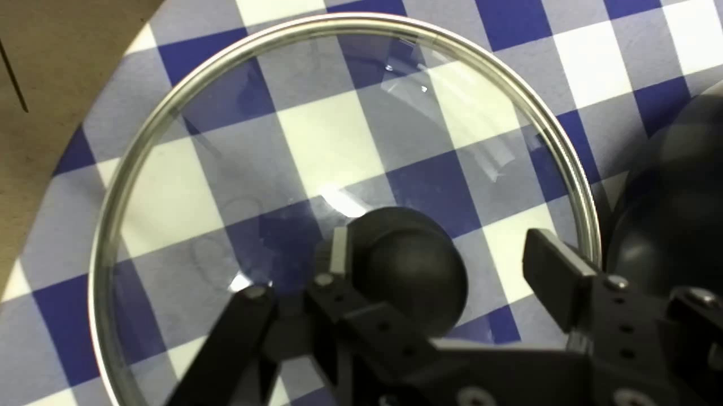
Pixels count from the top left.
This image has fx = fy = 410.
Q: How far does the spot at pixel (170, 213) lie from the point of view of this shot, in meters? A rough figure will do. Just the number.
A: 0.18
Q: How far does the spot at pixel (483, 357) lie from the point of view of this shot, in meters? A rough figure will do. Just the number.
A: 0.09
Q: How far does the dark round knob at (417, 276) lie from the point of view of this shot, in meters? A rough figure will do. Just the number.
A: 0.15
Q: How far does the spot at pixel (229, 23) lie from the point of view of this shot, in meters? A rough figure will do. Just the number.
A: 0.19
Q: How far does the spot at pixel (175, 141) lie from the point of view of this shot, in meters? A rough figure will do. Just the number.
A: 0.18
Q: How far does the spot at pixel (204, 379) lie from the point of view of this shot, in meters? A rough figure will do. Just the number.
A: 0.08
